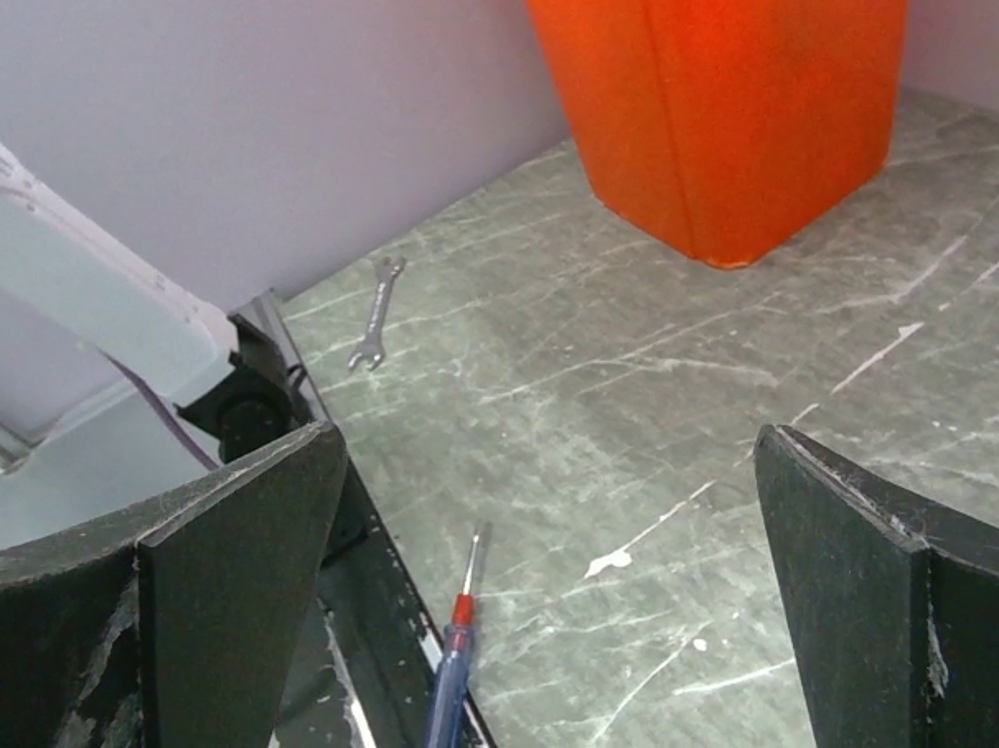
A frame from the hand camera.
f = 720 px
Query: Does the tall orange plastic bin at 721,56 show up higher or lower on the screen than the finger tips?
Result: The tall orange plastic bin at 721,56 is higher in the image.
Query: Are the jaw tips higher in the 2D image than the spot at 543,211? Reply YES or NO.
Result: NO.
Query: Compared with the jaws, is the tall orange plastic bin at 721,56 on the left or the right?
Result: From what I can see, right.
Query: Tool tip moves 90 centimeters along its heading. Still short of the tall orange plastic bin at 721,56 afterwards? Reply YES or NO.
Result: NO
